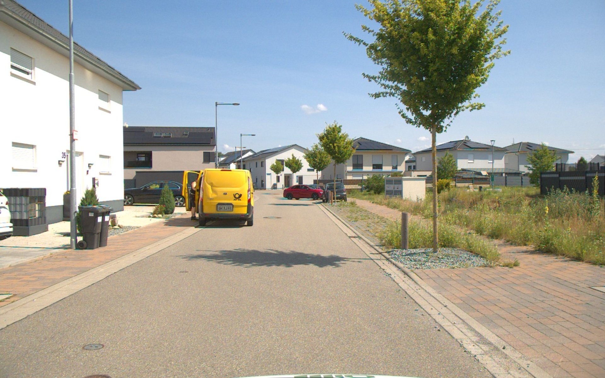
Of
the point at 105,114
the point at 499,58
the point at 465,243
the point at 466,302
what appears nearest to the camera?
the point at 466,302

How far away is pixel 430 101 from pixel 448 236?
359cm

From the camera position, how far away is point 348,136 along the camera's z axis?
116 ft

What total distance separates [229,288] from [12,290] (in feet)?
10.1

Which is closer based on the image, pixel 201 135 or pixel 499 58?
pixel 499 58

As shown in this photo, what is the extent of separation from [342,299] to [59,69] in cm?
1516

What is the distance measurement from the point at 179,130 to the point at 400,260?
6807 cm

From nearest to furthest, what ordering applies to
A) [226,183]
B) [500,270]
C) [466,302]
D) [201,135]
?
[466,302], [500,270], [226,183], [201,135]

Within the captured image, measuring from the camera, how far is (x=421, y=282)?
8193 millimetres

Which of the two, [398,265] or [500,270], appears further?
[398,265]

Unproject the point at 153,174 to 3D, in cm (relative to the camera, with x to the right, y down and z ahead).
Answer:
(-2039, -143, 6734)

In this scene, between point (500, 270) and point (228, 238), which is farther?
point (228, 238)

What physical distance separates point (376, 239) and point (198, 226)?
6.88 metres

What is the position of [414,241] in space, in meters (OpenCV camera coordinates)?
(2.59, 1.28, 12.25)

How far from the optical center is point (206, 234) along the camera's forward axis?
1552 centimetres

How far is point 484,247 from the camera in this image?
1039 cm

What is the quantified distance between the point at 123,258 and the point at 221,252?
2190mm

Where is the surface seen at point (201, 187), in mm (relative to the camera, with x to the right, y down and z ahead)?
(-3991, 61, 19088)

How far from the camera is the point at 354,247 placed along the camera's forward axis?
504 inches

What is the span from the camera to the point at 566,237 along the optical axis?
10319 millimetres

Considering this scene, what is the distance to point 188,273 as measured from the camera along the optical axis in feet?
28.9

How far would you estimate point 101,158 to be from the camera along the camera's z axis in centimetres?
2191

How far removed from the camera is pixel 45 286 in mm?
7443
